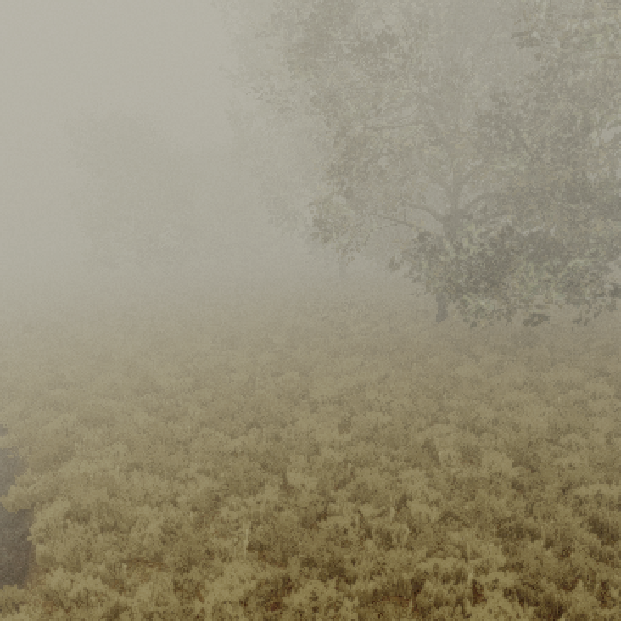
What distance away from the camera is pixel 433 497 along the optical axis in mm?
8183

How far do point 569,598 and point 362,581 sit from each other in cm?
228

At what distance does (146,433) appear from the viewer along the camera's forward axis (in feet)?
34.5

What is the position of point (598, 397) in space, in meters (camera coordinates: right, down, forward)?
(6.49, 2.09, 12.94)

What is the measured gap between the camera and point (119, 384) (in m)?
13.9

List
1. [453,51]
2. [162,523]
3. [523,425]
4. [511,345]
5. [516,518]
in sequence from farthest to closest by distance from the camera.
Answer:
[453,51] > [511,345] > [523,425] > [516,518] > [162,523]

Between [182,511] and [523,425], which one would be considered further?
[523,425]

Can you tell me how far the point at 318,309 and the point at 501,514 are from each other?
56.1 ft

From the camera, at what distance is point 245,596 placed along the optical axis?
5735 millimetres

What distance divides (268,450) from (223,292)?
25.8 metres

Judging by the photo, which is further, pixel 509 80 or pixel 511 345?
pixel 509 80

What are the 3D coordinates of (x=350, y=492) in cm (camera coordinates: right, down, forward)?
(62, 288, 827)

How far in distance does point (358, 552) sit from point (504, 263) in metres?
12.0

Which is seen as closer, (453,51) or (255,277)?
(453,51)

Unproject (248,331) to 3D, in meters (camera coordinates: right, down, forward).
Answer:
(-2.41, 0.90, 20.71)

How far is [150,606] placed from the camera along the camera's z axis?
567cm

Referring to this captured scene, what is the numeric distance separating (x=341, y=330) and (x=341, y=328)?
2.08ft

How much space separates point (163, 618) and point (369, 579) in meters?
2.54

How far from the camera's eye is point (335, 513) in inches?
314

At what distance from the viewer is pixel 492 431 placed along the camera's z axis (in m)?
11.3

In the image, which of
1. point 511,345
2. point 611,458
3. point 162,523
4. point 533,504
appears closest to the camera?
point 162,523
